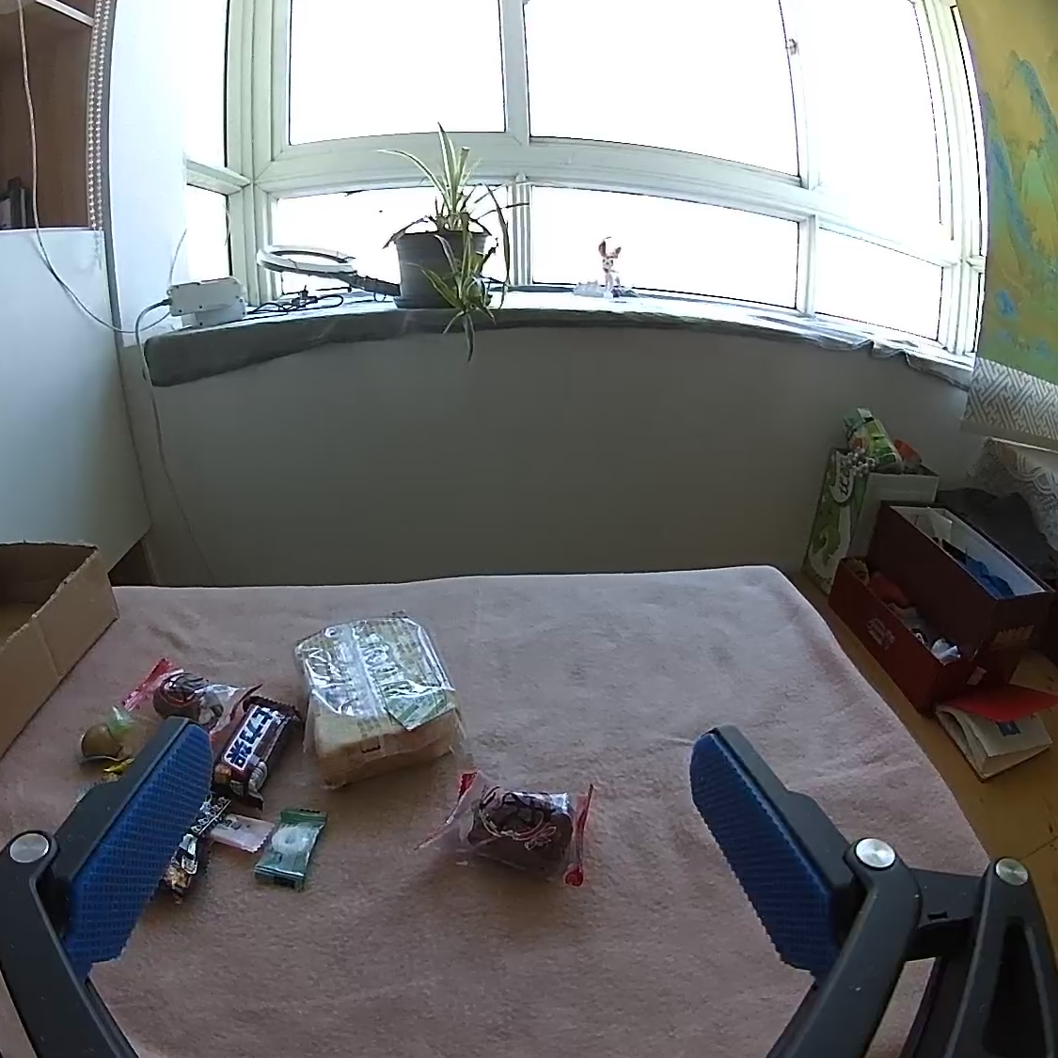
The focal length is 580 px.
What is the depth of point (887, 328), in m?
1.393
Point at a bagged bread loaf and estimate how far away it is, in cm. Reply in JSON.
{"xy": [376, 697], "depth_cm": 29.8}
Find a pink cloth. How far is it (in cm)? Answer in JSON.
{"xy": [443, 1002], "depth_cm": 18.1}
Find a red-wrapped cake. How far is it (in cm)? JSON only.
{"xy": [519, 819], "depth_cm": 23.2}
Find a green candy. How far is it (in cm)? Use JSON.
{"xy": [287, 847], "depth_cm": 24.9}
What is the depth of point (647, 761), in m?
0.293
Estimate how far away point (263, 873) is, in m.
0.236
